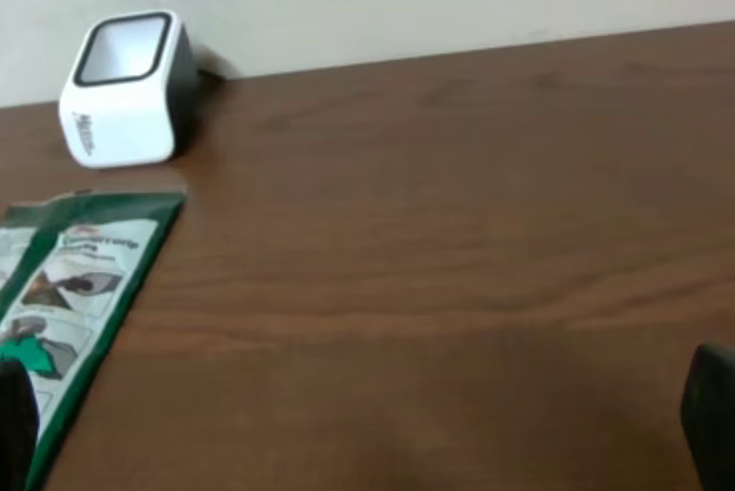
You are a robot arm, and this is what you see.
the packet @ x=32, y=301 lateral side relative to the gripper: left
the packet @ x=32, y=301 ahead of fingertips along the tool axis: 225mm
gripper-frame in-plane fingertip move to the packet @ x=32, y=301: 178mm to the left, 142mm down
